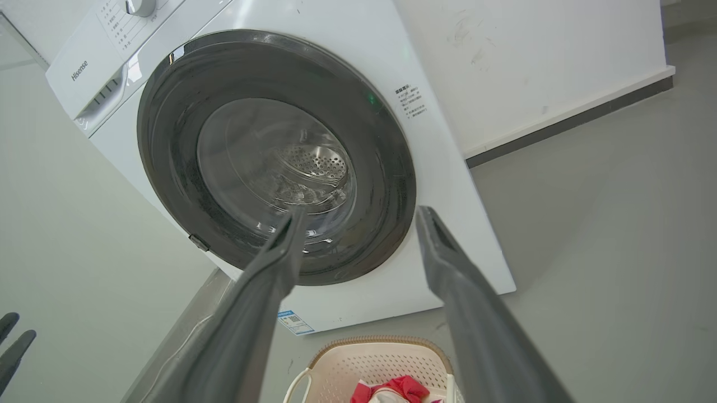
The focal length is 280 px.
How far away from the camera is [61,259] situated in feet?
3.01

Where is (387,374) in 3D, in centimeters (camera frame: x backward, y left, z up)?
(-57.6, -6.8, -36.6)

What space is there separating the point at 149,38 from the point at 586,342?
88.5 centimetres

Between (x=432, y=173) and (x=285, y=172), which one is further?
(x=285, y=172)

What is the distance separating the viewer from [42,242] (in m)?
0.89

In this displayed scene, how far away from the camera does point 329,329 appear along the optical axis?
30.67 inches

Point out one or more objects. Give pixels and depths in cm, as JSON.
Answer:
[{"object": "door", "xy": [167, 140], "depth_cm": 47.1}]

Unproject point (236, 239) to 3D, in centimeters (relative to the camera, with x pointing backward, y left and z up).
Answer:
(-59.4, 25.5, -8.5)

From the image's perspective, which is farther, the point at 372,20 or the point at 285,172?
the point at 285,172

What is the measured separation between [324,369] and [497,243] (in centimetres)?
43.0

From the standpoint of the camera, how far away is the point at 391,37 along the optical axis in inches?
13.89

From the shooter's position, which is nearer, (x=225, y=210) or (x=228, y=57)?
(x=228, y=57)

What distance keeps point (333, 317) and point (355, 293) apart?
5.06 inches

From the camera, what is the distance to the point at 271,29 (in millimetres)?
371

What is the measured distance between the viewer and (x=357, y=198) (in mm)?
496

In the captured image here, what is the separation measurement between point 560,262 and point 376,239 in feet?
1.47

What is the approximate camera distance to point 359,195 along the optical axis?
19.16 inches

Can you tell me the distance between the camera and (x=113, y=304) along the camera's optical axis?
1.02 m
